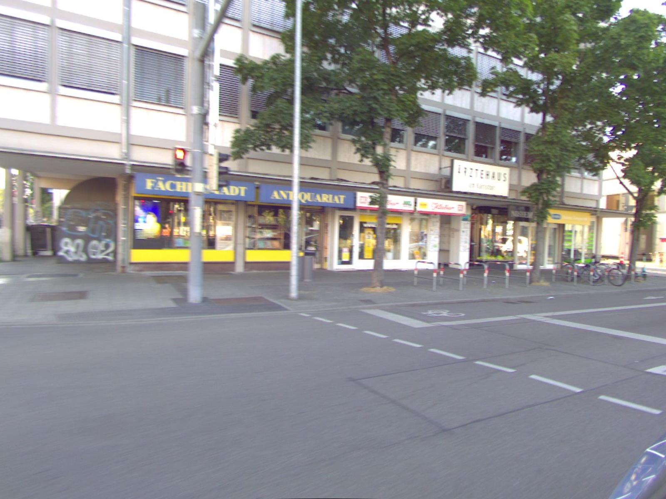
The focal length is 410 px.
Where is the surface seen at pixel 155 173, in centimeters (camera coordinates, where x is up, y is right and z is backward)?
(201, -484, -1122)

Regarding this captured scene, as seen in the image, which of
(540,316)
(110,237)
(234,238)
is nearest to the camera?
(540,316)

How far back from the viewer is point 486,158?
64.4 ft

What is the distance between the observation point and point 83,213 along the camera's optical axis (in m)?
14.6

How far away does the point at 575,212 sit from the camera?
20.5 meters

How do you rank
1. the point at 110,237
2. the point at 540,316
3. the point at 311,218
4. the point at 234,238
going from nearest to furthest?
the point at 540,316, the point at 234,238, the point at 110,237, the point at 311,218

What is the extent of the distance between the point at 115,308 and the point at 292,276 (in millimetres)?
3739

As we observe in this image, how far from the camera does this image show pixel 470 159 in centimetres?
1911

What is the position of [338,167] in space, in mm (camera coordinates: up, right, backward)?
(3010, 204, -15775)

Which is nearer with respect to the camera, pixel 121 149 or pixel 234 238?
pixel 121 149

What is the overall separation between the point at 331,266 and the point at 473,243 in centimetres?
899

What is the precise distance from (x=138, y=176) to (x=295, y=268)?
5070 mm

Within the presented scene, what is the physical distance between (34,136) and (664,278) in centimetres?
2494

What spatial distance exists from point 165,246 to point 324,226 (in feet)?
19.8

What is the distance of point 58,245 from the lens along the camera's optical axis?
14.3 meters

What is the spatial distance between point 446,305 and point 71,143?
1114 centimetres

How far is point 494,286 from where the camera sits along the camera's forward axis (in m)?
13.3

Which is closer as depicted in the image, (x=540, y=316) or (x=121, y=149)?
(x=540, y=316)

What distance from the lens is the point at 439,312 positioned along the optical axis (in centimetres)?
888

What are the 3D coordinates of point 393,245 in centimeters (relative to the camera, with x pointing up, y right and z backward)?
(16, 264, -1797)

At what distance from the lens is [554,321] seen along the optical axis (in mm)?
8254

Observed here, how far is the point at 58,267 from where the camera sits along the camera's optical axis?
12883mm
